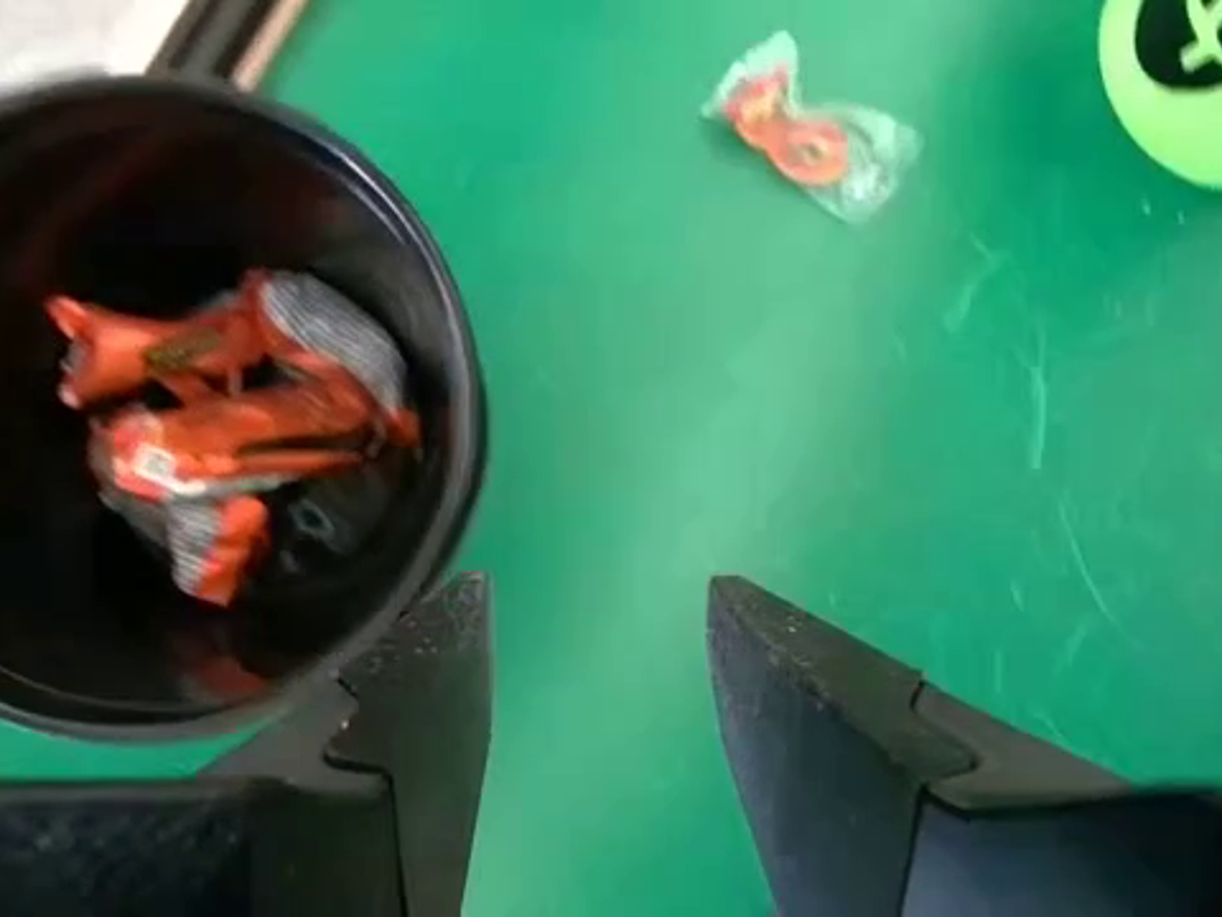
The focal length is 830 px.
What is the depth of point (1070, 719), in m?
0.307
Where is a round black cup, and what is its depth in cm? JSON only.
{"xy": [110, 189], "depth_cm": 21.5}
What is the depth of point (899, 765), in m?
0.062
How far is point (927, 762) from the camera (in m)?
0.061
